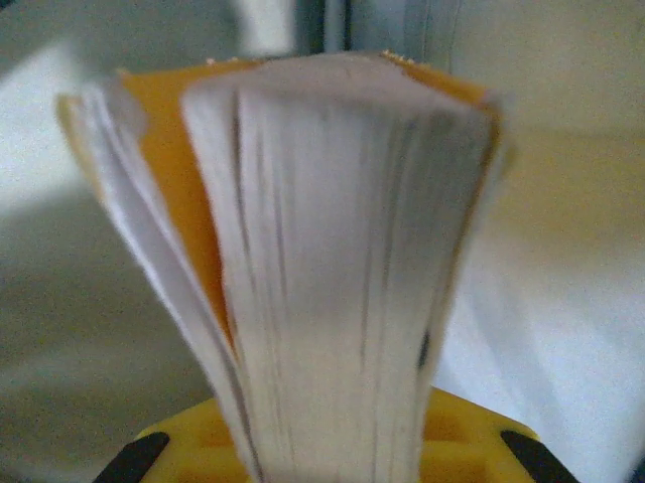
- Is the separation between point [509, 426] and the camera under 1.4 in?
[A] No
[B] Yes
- [A]
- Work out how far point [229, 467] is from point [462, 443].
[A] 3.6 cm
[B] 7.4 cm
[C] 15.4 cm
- [A]
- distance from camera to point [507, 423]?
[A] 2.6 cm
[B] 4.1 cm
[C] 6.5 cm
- [C]
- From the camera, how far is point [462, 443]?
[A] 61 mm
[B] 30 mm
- [A]
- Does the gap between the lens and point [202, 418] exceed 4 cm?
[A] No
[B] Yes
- [B]
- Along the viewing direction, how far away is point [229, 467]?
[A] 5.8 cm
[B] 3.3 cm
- [A]
